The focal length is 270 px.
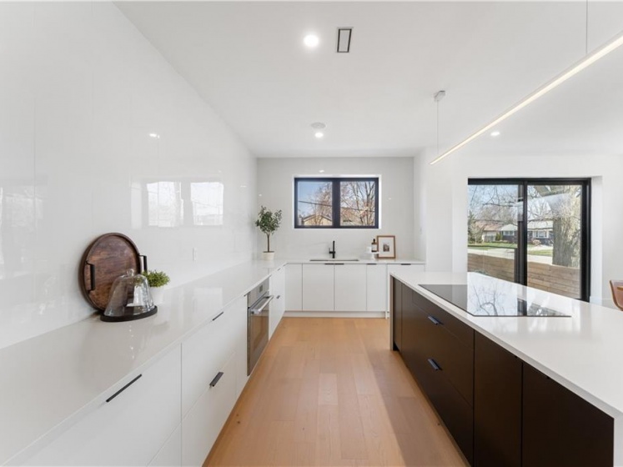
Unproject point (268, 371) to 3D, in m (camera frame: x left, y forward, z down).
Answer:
(0.41, 2.59, 1.32)

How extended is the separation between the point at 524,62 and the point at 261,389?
3.29m

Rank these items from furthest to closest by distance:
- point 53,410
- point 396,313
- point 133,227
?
point 396,313
point 133,227
point 53,410

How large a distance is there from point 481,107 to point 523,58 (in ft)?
2.66

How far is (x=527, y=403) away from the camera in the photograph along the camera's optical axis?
100 centimetres

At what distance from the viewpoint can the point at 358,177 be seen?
4.77 m

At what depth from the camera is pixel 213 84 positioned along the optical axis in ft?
7.66

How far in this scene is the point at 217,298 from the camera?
68.8 inches

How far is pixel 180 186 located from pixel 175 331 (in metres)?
1.39

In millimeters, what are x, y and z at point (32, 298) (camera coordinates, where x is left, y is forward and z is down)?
(1106, 1118, 258)

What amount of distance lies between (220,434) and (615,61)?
3.89 m

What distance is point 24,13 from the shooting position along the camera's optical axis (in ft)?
3.64

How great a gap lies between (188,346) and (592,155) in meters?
6.35

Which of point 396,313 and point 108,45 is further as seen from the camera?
point 396,313

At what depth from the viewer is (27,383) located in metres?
0.78

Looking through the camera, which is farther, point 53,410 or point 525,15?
point 525,15

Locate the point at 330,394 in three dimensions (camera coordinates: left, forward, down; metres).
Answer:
(-0.16, 2.21, 1.32)

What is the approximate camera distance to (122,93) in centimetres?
159

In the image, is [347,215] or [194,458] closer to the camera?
[194,458]

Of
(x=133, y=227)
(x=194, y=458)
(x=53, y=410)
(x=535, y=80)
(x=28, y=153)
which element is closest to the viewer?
(x=53, y=410)

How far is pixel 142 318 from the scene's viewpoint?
135 cm

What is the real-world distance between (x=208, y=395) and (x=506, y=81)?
3164 millimetres

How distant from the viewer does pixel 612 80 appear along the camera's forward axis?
7.13 ft
